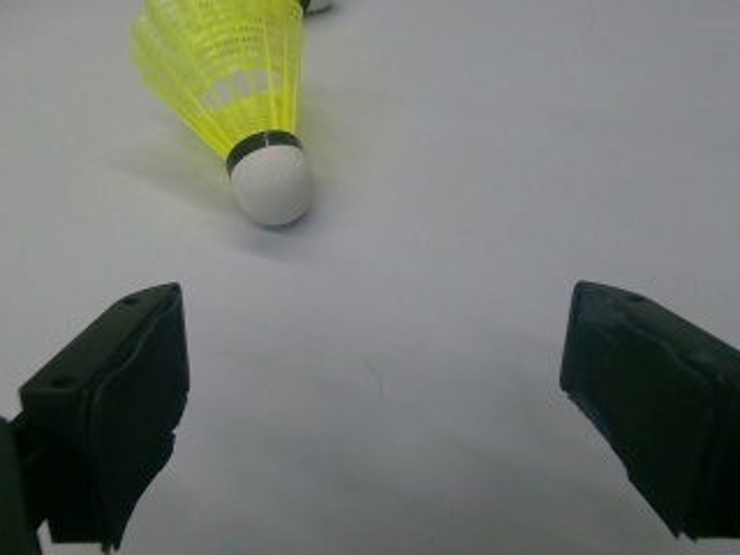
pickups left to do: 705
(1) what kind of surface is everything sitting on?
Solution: it's a plain, pale whitish-grey surface.
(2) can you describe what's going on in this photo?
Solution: a bright yellow shuttlecock with a white rounded tip lies on a pale surface, and a bit of another white-tipped object shows at the top edge. two dark gripper jaws are open in the foreground with nothing between them.
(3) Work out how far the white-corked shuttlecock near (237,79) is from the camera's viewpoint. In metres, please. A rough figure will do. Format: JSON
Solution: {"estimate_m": 0.16}
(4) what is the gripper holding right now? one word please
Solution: nothing
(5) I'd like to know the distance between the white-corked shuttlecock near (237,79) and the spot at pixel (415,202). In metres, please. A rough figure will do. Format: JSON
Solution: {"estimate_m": 0.07}
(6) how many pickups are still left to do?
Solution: there are 705 pickups left to do.
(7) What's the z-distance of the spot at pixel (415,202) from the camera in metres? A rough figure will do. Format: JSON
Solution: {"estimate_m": 0.17}
